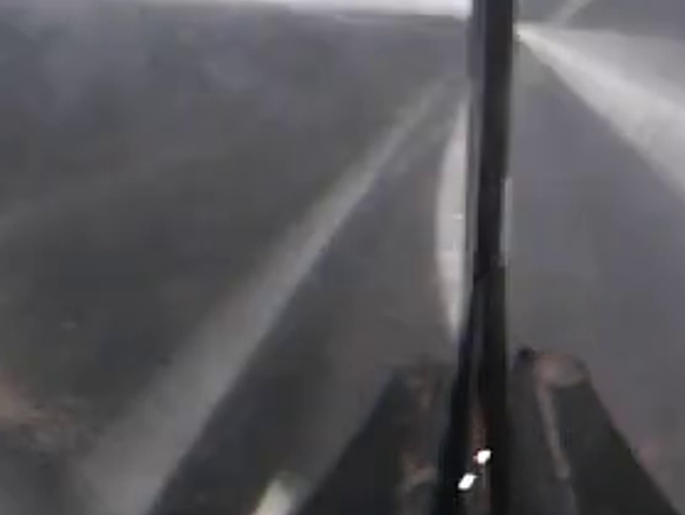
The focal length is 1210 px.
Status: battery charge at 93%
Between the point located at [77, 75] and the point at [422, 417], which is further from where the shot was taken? point located at [77, 75]
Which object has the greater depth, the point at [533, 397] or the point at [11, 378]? point at [11, 378]
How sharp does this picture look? Blurry and hazy
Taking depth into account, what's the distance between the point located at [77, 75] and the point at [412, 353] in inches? 2.9
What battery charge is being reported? 93%
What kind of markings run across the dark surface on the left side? A pale, blurry diagonal streak runs across it.
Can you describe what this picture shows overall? A dark upright bar stands right of centre in front of a blurry grey surface crossed by pale streaks. Two dark, tapering shapes sit near the bottom on either side of the bar, and a brighter strip shows along part of the top edge.
